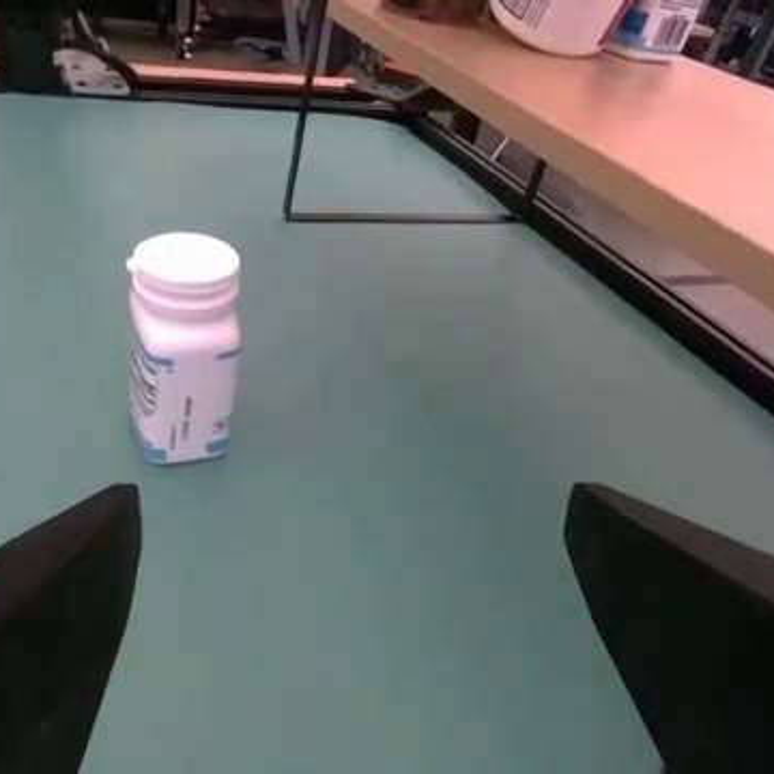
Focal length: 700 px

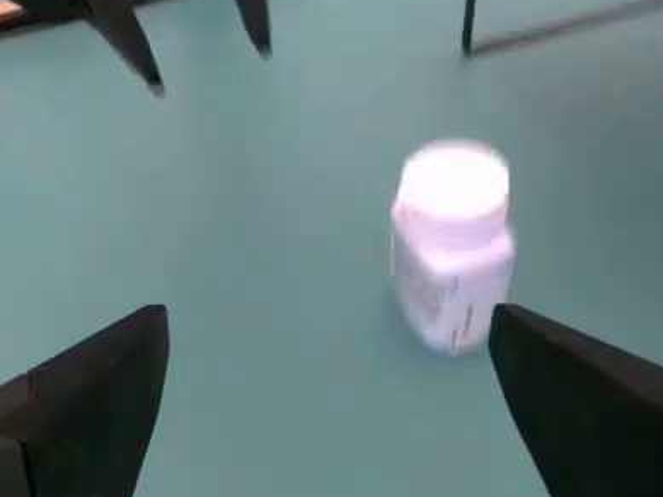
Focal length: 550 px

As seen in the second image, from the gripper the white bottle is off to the right.
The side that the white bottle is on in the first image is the left.
